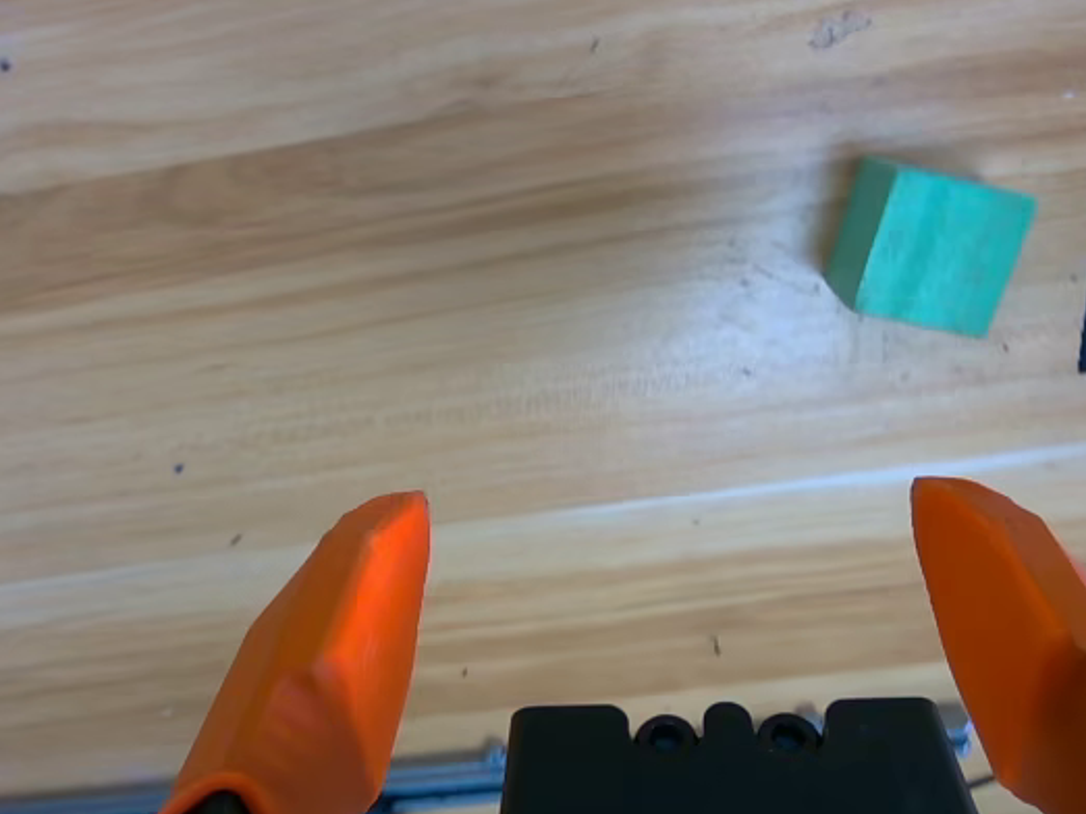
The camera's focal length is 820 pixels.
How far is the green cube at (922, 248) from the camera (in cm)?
21.3
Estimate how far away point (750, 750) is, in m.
0.076
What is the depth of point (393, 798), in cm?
35.5
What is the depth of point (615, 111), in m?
0.248
